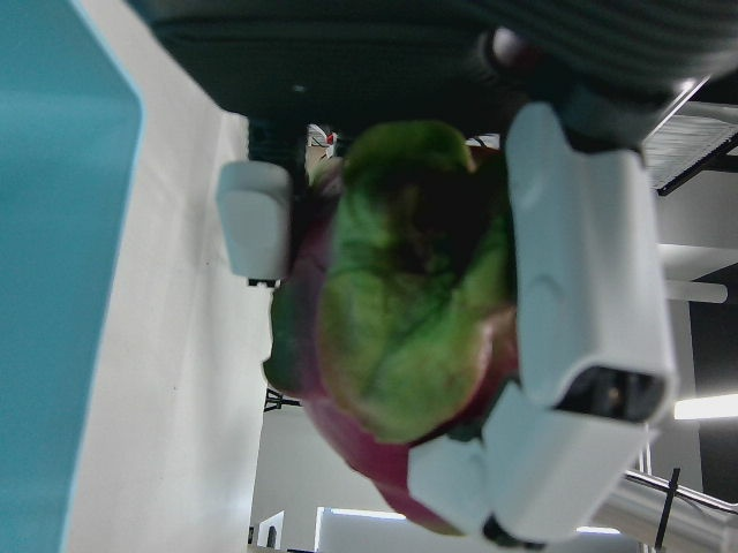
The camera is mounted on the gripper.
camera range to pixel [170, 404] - 25.8 inches.
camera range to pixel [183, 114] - 24.3 inches.
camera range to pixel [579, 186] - 2.8 inches.
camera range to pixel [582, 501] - 3.0 inches.
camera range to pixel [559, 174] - 2.9 inches.
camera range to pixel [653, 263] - 2.8 inches.
